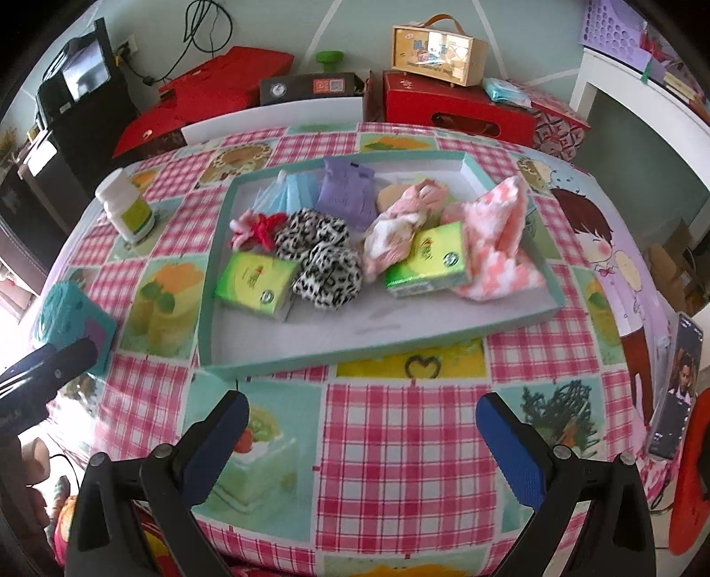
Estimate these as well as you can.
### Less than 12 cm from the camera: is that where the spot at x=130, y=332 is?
No.

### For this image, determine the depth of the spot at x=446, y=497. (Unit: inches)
5.8 in from the camera.

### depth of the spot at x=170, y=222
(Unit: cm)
29.2 cm, roughly.

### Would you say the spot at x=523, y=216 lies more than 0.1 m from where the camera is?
Yes.

